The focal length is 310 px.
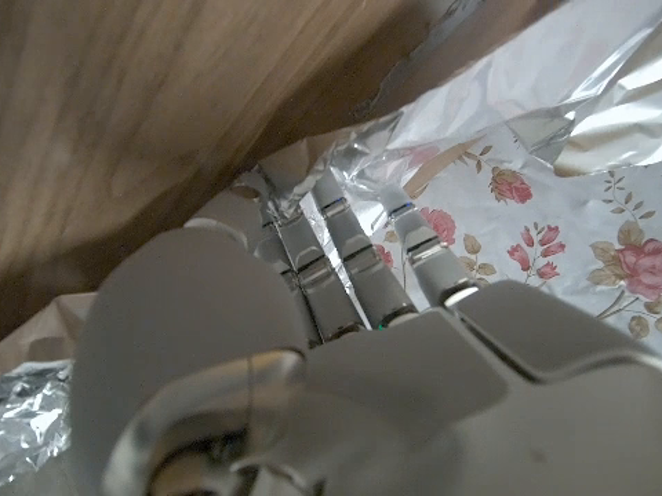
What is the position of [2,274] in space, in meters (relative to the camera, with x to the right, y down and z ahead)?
(-0.136, 0.010, 0.114)

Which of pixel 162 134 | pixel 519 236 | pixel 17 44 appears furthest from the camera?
pixel 519 236

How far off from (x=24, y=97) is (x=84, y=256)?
8.5 centimetres

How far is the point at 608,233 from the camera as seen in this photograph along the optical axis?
35.1cm

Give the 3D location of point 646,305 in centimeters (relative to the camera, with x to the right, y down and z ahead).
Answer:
(31.9, 5.4, 34.3)

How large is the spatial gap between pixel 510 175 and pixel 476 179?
0.116ft

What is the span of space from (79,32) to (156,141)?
0.134 ft

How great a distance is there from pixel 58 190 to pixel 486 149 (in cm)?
41.5

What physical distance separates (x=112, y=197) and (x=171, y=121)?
0.134 ft

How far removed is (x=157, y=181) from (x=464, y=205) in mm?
373

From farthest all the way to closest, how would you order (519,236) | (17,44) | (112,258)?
1. (519,236)
2. (112,258)
3. (17,44)

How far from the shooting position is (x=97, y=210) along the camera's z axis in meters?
0.118

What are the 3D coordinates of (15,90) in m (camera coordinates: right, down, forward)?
(-0.079, -0.036, 0.070)

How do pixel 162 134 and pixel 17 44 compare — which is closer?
pixel 17 44

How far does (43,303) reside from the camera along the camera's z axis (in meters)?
0.146

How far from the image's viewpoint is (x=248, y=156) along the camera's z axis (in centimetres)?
15.0

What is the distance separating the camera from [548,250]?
374mm

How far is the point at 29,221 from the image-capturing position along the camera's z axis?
102 millimetres

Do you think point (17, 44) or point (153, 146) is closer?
point (17, 44)

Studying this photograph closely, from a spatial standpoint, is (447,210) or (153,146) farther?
(447,210)

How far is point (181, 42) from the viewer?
3.41 inches

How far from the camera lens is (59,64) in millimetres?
72

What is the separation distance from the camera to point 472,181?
40.2 centimetres
